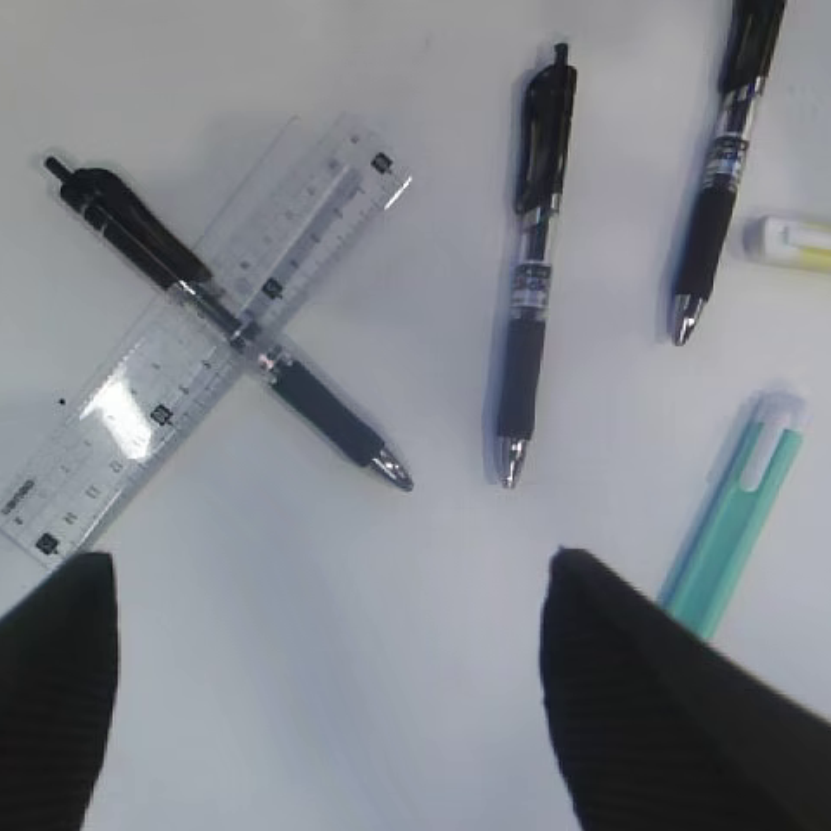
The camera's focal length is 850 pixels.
Q: Moving sideways at a steady speed, the mint-green pen near (702, 584) would exit the picture quickest by heading which way, left or right?
(A) right
(B) left
A: A
Q: In the camera's view, which direction should the gripper travel to reach the black pen near (689, 295), right or left?
(A) right
(B) left
A: A
Q: Would a line sliding down from the top of the photo reach the black pen near (689, 295) before the mint-green pen near (702, 584)?
(A) no
(B) yes
A: B
Q: To make the centring error on the black pen near (689, 295) worse, should the camera be rotated left or right?
(A) left
(B) right
A: A
Q: With 12 o'clock as straight ahead, which is closer to the direction of the mint-green pen near (702, 584) for a viewer at the camera looking where it looks: 9 o'clock or 3 o'clock?
(A) 9 o'clock
(B) 3 o'clock
A: B
